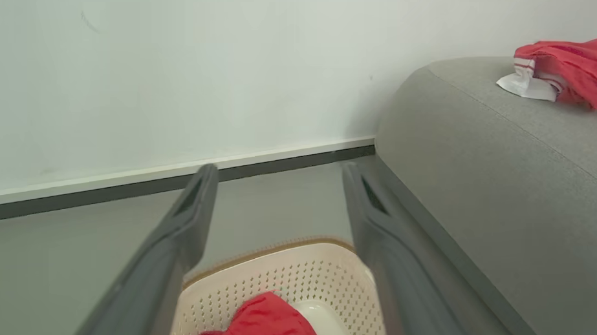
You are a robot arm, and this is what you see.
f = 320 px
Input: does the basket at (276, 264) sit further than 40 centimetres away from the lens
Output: Yes
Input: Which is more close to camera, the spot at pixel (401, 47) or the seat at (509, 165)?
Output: seat at (509, 165)
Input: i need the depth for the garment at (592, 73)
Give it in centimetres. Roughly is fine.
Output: 47
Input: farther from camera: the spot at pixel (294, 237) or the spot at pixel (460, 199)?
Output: spot at pixel (294, 237)
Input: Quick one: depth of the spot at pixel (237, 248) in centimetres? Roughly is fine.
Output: 62
